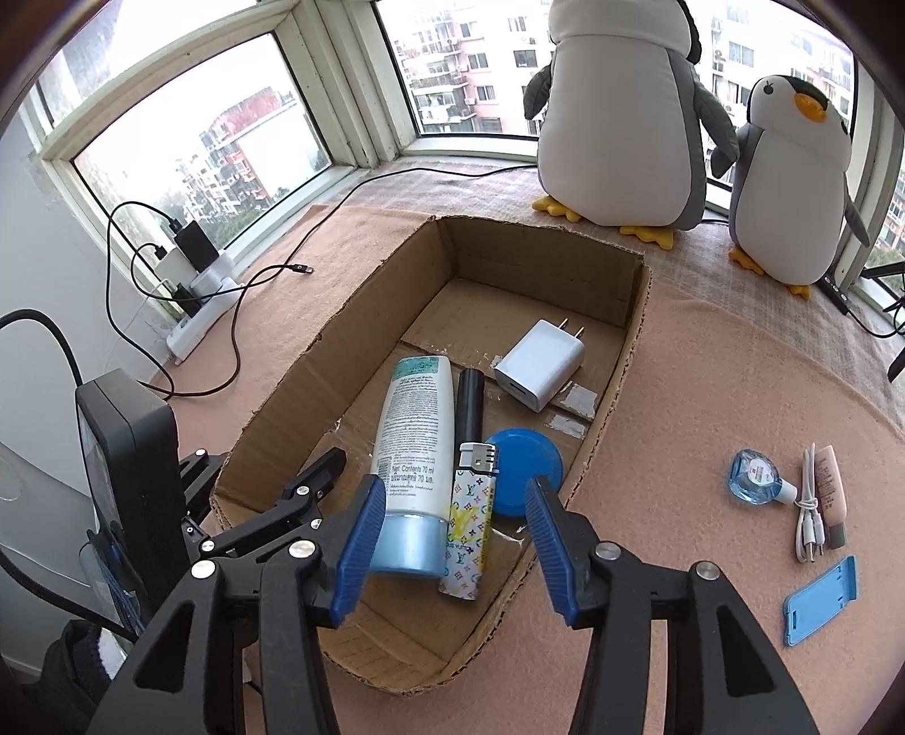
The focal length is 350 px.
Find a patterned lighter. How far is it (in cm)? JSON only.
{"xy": [475, 473], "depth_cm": 17.6}
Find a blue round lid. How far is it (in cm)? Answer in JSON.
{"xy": [526, 453], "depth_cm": 18.3}
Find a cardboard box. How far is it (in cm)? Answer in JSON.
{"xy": [460, 292], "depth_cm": 27.7}
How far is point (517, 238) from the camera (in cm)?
22.6
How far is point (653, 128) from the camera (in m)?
0.191
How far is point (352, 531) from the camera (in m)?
0.085
